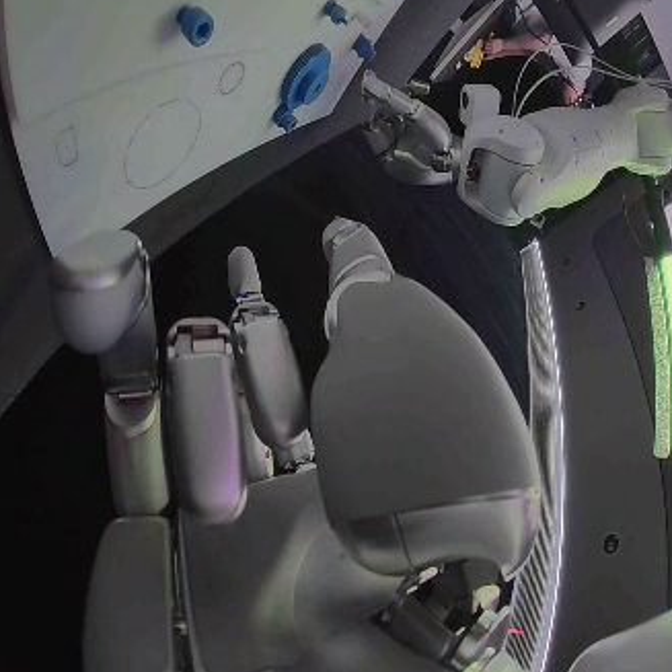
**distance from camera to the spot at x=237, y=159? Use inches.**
10.6 inches.

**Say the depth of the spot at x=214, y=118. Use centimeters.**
17.3 centimeters.

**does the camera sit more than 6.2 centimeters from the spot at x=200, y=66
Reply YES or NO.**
YES.

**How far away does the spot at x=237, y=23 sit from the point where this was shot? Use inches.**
4.5 inches.

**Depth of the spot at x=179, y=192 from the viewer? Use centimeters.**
21.8 centimeters.

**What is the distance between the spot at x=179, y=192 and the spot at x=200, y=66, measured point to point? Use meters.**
0.120 meters.

